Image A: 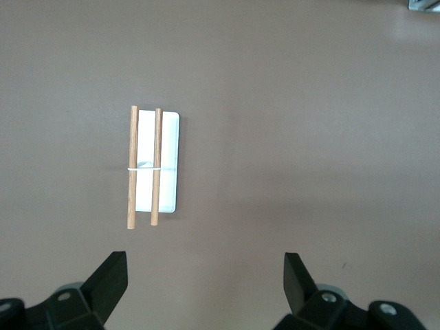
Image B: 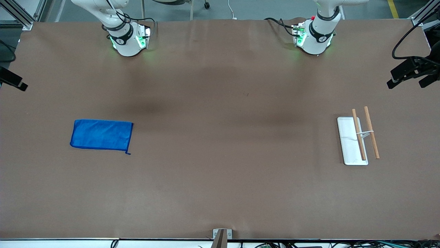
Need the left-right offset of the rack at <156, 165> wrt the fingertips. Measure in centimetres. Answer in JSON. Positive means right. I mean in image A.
{"right_cm": -12.5}

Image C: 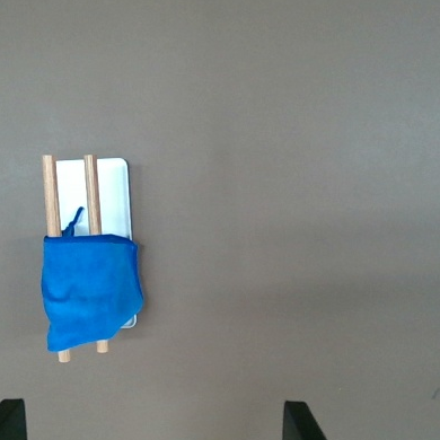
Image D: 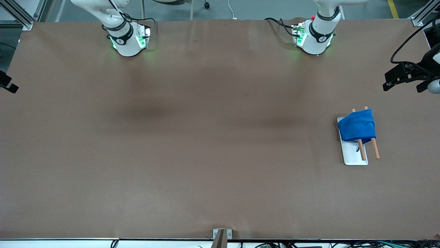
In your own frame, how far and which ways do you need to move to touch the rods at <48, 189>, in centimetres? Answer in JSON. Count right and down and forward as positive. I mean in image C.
{"right_cm": -13.9, "down_cm": -11.4, "forward_cm": 33.5}

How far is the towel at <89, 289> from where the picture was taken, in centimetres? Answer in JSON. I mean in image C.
{"estimate_cm": 51.6}

